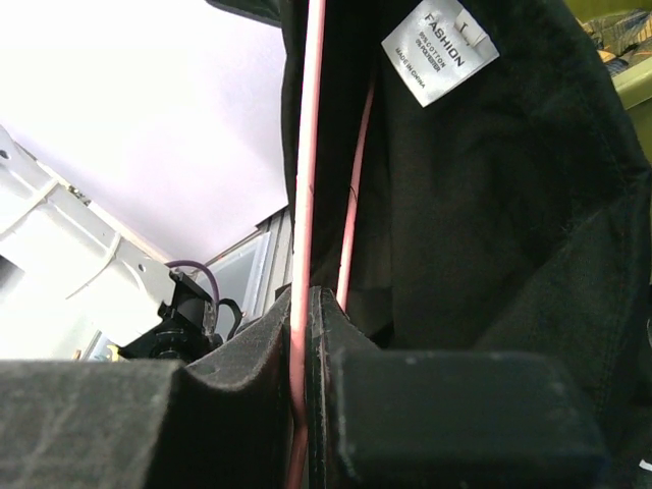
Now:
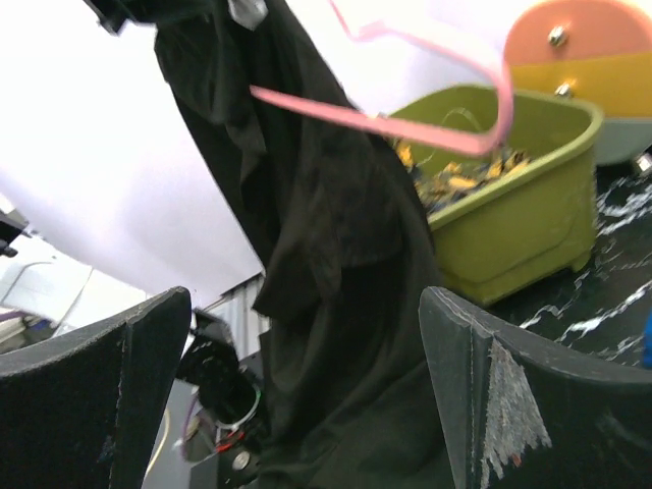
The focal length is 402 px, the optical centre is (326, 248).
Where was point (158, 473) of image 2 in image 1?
hidden
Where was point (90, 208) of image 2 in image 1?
[87, 134]
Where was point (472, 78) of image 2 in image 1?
out of view
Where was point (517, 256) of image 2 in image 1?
out of view
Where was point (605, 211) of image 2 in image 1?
out of view
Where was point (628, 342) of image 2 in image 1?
out of view
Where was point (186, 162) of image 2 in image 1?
[176, 64]
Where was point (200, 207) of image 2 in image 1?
[207, 123]
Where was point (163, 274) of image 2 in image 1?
[186, 205]
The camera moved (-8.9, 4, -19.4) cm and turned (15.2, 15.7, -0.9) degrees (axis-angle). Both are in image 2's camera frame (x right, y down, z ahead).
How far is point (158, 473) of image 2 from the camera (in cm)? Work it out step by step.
Same point in image 1: hidden, so can't triangulate
Depth by eye ≈ 51.2 cm
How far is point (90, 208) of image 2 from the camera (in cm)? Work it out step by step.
Same point in image 1: (87, 134)
Lens distortion: small
With the camera's turn undone = (87, 134) rotated by (-15.2, -15.7, 0.9) degrees = (-78, 225)
Parallax in x = -78 − 90 = -168 px
Pixels from centre = -78 − 326 = -404 px
Depth = (focal length × move right − pixels from centre × move ahead) / parallax = (402 × (-8.9) − (-404) × (-19.4)) / (-168) = (-3577.8 − 7837.6) / (-168) = -11415.4 / (-168) = 67.9 cm
